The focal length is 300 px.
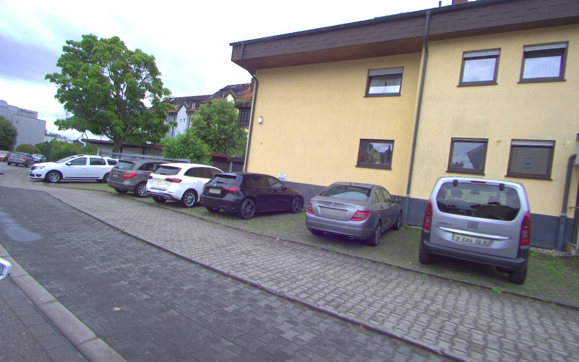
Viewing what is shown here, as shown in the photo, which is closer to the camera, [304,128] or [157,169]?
[157,169]

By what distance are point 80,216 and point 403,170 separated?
10636mm

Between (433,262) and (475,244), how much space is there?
121 cm

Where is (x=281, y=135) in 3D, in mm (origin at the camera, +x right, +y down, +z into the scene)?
(-439, -2475, 14409)

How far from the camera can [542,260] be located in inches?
300

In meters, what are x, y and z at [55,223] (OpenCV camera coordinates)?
(-5.40, 0.76, 6.84)

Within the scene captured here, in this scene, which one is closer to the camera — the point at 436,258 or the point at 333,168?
the point at 436,258

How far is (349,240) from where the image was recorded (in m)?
7.84

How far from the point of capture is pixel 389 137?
11762 mm

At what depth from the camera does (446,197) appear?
5.75 meters

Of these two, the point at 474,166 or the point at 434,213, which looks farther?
the point at 474,166

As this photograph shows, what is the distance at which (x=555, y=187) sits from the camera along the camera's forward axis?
8.56 metres

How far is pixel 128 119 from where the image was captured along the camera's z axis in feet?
75.0

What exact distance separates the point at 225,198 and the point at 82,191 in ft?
27.9

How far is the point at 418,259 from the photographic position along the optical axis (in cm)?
662

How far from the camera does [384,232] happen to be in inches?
344

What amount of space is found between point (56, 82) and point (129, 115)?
207 inches

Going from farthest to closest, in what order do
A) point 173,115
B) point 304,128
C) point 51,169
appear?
point 173,115 > point 51,169 > point 304,128

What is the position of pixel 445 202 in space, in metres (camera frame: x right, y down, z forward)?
(2.99, 0.26, 5.76)

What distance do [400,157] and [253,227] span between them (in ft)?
21.3

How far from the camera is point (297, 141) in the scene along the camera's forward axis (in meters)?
13.9

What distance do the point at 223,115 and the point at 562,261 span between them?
36.3m

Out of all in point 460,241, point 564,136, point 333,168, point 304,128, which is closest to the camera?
point 460,241
